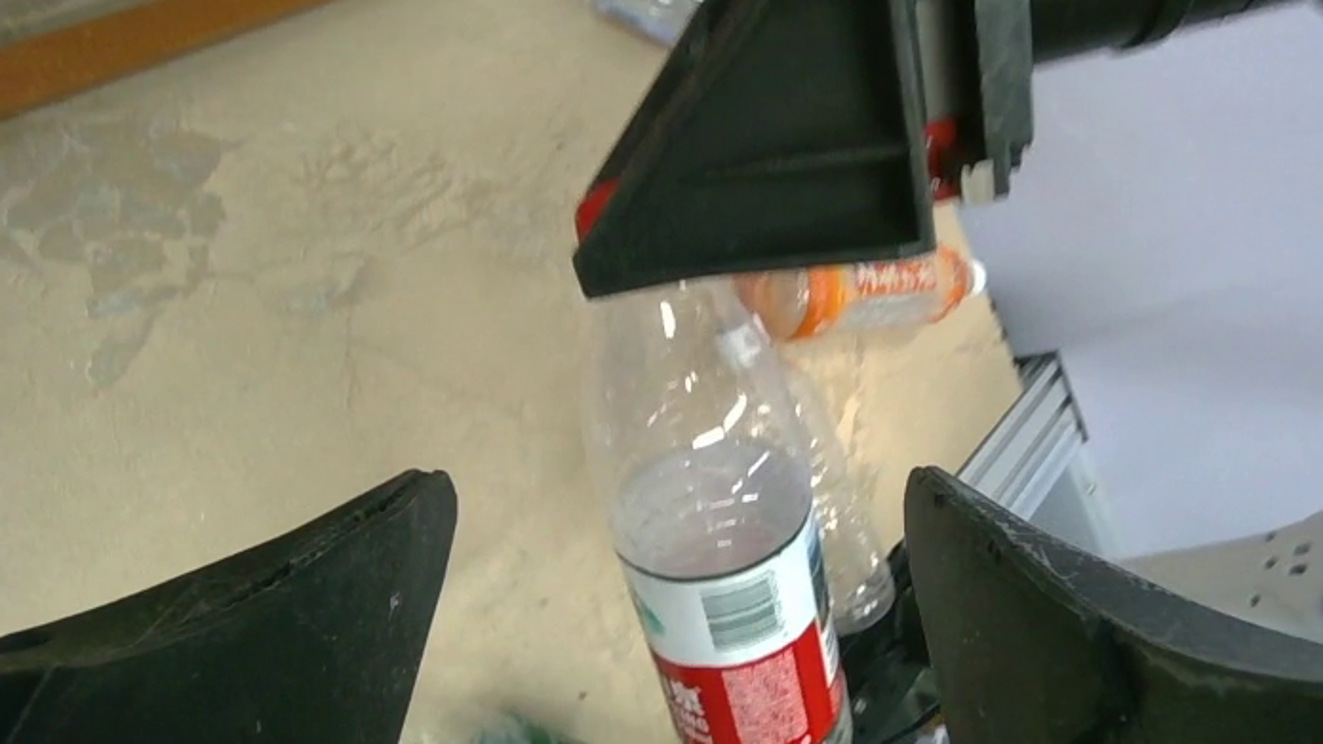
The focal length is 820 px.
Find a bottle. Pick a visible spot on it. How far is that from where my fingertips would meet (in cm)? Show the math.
Where the fingertips would meet: at (677, 482), depth ≈ 14.8 cm
Bottle: at (697, 450), depth ≈ 22.8 cm
Forward = object depth - fingertip depth = 22.8 - 14.8 = 8.0 cm
Right of the fingertips ≈ 0.2 cm
Down from the fingertips ≈ 0.4 cm
Total distance = sqrt(forward^2 + right^2 + down^2) = sqrt(8.0^2 + 0.2^2 + 0.4^2) = 8.0 cm
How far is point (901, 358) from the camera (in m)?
0.648
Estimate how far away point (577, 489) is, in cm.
46.3
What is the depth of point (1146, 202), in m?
0.639
